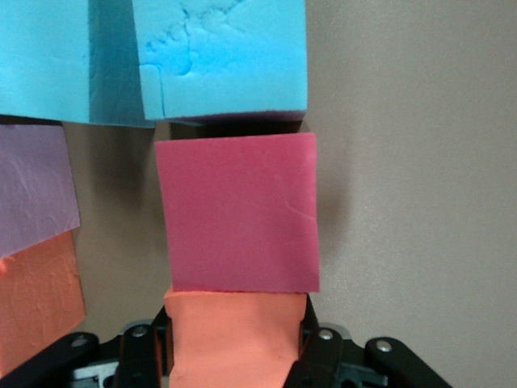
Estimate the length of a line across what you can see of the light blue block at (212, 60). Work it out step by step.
True size ≈ 5.6 cm
Endpoints: (140, 60), (306, 60)
Apparent size = 306 - 140 = 166 px
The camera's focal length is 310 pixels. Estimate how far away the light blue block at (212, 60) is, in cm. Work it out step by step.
Depth = focal length · true size / apparent size = 310 · 5.6 / 166 = 10.5 cm
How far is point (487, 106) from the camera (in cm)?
15.0
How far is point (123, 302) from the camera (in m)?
0.19
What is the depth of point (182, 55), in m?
0.10
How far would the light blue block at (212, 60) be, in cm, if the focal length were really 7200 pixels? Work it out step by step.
Depth = focal length · true size / apparent size = 7200 · 5.6 / 166 = 242.9 cm
